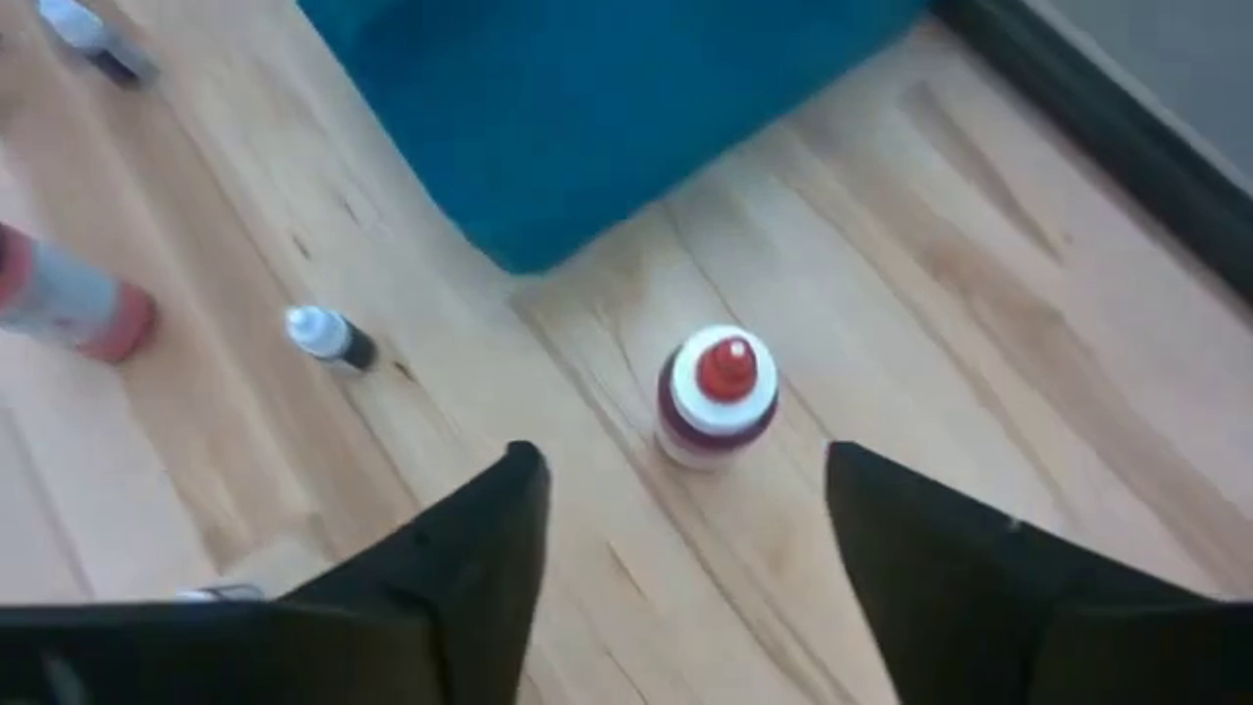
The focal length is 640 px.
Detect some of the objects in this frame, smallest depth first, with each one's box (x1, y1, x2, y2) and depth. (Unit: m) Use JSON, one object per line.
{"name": "white bottle with red cap", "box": [656, 325, 779, 470], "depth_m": 0.168}
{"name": "pink bottle", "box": [0, 223, 155, 362], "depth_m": 0.226}
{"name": "small dropper bottle", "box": [286, 306, 378, 372], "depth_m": 0.233}
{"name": "teal cloth", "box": [300, 0, 924, 272], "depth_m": 0.295}

